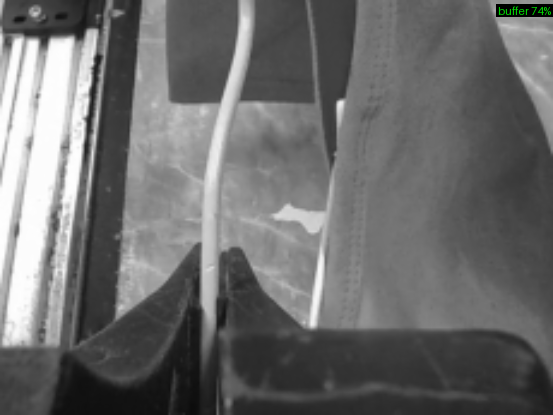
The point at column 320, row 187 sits 36 cm from the camera.
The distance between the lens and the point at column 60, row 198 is 38 cm.
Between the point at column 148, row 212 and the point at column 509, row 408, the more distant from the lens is the point at column 148, row 212.
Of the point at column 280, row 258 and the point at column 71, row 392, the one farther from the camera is the point at column 280, row 258.
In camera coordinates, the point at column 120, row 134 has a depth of 40 cm.
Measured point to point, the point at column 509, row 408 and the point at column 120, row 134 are 39 cm apart.
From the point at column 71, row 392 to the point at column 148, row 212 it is 34 cm.
